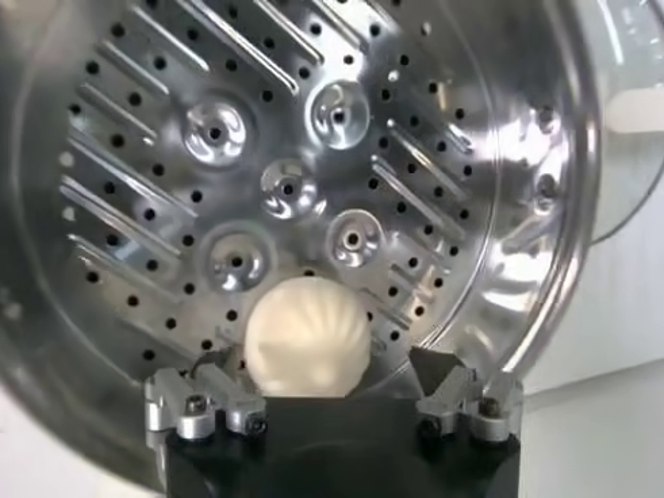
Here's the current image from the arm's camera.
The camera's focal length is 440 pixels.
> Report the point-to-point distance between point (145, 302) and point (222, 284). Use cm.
4.4 cm
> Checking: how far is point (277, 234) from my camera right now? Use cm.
26.3 cm
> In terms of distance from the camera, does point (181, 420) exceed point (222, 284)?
no
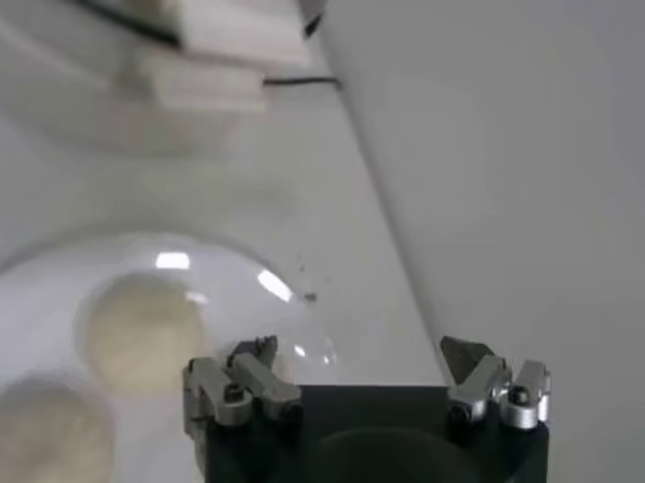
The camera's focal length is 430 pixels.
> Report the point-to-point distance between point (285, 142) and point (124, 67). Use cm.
16.0 cm
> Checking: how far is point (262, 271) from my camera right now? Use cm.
38.7 cm
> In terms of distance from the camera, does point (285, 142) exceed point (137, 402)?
yes
